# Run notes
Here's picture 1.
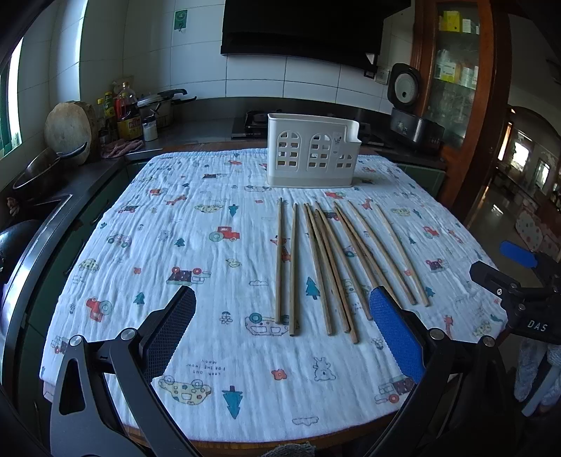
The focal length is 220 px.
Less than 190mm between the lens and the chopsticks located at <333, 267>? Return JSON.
{"value": false}
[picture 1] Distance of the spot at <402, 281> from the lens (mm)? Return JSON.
{"value_mm": 257}
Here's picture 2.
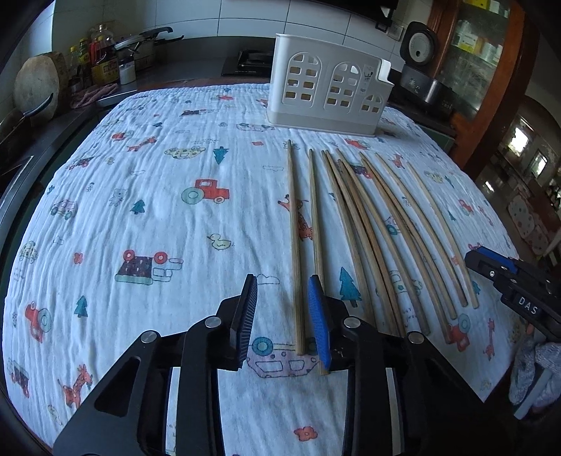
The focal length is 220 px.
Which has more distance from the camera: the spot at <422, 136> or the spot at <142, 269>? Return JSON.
{"value": "spot at <422, 136>"}
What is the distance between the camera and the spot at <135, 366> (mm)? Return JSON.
{"value_mm": 49}
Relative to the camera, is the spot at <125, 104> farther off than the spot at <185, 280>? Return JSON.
{"value": true}
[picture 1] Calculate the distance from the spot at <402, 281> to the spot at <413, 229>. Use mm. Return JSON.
{"value_mm": 153}
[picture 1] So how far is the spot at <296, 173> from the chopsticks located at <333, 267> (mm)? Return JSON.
{"value_mm": 226}
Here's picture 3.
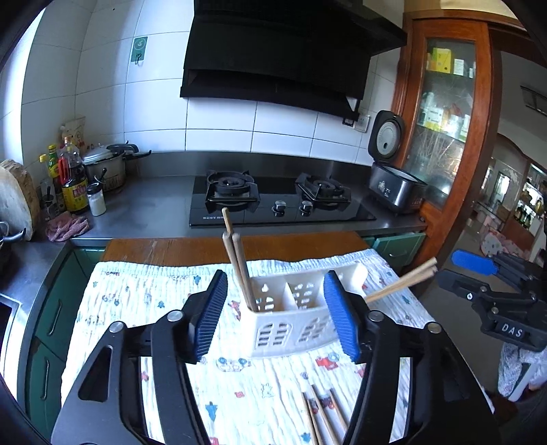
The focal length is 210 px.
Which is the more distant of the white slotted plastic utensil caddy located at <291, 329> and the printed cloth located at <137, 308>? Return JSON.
{"value": "printed cloth"}
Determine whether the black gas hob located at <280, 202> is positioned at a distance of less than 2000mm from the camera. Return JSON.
{"value": true}
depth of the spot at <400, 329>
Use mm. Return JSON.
{"value_mm": 68}
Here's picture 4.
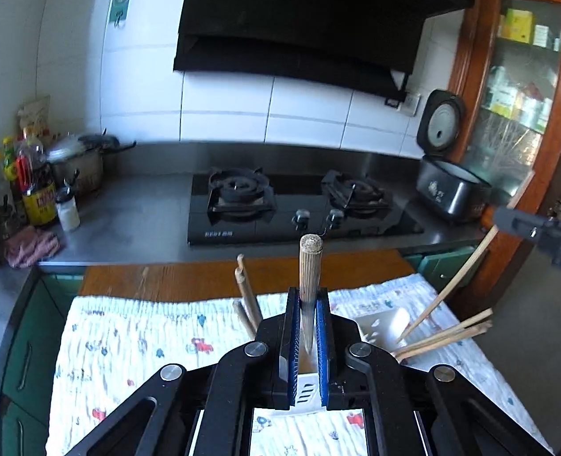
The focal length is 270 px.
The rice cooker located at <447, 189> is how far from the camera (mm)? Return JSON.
{"value_mm": 879}
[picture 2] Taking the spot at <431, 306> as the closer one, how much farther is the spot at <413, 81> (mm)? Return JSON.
{"value_mm": 590}
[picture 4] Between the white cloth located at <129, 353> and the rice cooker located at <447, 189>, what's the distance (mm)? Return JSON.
{"value_mm": 1074}
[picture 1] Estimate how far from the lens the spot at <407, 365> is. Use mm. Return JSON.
{"value_mm": 60}
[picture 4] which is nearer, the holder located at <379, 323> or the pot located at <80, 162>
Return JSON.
{"value": "holder"}
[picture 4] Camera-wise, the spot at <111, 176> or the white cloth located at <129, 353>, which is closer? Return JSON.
{"value": "white cloth located at <129, 353>"}
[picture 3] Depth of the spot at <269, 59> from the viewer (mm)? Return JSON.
{"value_mm": 712}
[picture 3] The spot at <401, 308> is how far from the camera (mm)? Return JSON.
{"value_mm": 411}
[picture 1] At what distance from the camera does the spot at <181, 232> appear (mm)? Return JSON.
{"value_mm": 310}
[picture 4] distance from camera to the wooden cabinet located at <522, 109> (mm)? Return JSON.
{"value_mm": 712}
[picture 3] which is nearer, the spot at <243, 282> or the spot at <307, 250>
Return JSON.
{"value": "spot at <243, 282>"}
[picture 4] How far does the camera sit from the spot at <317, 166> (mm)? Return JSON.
{"value_mm": 1107}
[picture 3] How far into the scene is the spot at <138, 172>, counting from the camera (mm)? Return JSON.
{"value_mm": 855}
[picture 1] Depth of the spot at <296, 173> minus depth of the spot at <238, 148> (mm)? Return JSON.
{"value_mm": -201}
